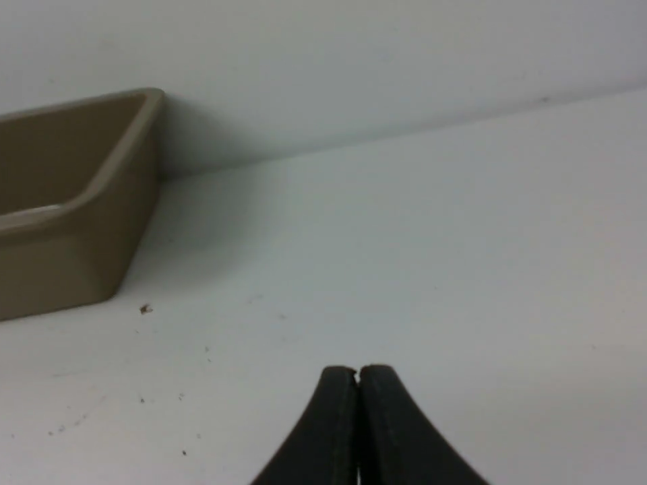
the bin at (14, 256) ↔ the spot at pixel (106, 84) distance = 0.216 meters
